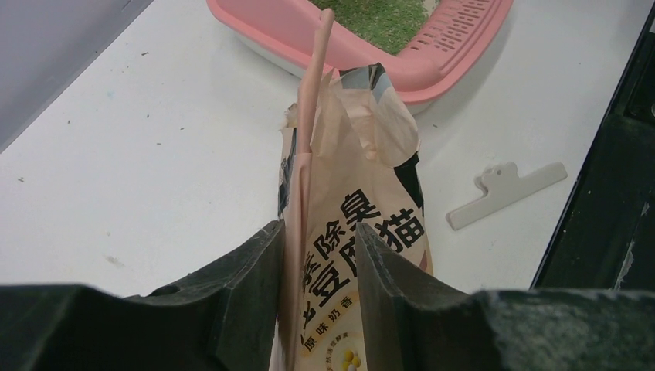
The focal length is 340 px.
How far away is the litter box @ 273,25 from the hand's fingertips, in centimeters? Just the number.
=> 31.4
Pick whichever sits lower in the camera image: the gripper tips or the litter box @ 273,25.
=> The gripper tips.
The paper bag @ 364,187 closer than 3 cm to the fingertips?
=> Nope.
